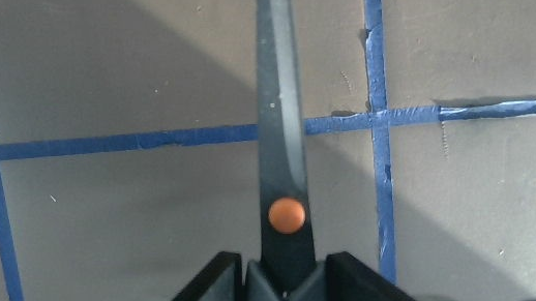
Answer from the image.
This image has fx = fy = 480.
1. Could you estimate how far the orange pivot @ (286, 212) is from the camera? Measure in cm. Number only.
14.1
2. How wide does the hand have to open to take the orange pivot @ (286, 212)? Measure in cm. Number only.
1.0
